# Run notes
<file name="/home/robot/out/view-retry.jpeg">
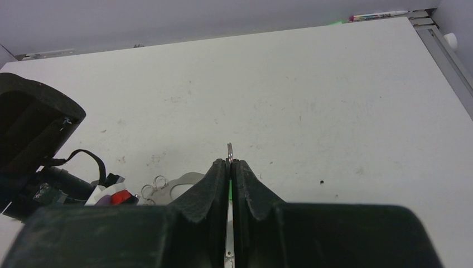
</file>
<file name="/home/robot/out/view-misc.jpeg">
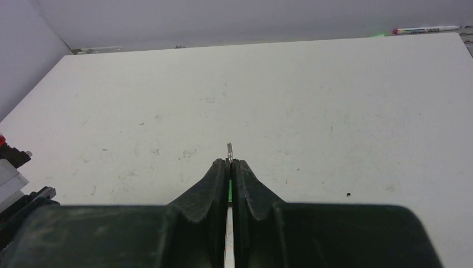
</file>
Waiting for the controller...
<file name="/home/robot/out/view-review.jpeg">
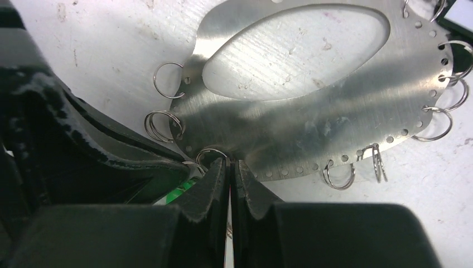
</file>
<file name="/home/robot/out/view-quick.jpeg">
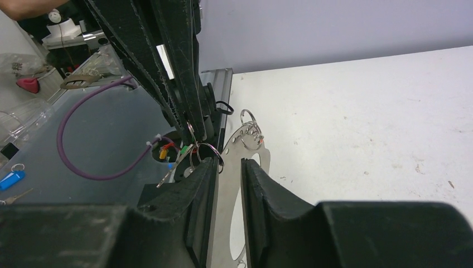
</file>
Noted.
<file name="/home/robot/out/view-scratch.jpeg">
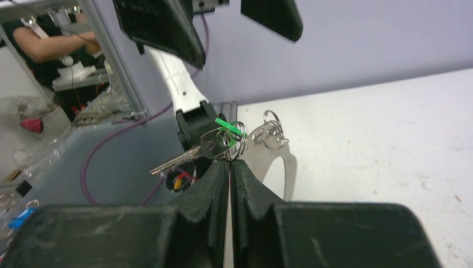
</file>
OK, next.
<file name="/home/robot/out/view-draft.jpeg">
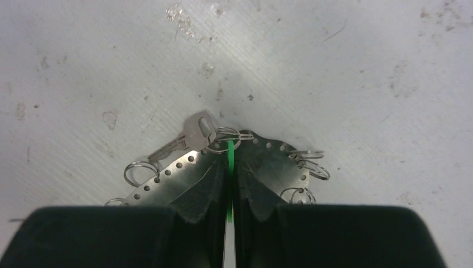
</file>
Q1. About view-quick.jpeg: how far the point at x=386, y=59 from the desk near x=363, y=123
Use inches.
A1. 10.6in

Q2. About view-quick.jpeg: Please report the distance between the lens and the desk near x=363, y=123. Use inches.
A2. 18.2in

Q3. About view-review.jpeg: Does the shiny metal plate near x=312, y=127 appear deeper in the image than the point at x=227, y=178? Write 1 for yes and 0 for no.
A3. 1

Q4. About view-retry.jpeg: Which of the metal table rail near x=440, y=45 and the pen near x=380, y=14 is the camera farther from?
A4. the pen

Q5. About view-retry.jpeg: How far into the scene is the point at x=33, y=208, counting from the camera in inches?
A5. 8.6in

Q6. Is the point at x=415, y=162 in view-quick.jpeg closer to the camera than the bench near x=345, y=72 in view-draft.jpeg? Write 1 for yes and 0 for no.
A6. 0

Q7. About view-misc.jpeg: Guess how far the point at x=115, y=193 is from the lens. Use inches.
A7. 17.1in

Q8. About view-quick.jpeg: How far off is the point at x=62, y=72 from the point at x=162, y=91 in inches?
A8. 65.6in

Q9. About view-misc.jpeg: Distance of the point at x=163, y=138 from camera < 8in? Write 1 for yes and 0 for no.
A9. 0

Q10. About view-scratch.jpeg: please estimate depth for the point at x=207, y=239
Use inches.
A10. 2.6in

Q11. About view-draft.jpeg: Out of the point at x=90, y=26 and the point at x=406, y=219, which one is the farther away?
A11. the point at x=90, y=26

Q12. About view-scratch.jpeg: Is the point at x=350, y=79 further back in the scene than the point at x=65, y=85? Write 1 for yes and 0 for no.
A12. 0

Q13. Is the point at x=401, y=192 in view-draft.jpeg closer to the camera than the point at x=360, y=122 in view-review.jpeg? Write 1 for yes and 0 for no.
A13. 0

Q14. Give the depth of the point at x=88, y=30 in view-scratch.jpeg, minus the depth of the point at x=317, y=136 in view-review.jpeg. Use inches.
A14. 24.3in

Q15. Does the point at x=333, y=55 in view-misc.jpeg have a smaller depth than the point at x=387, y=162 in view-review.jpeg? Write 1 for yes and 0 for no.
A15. 0

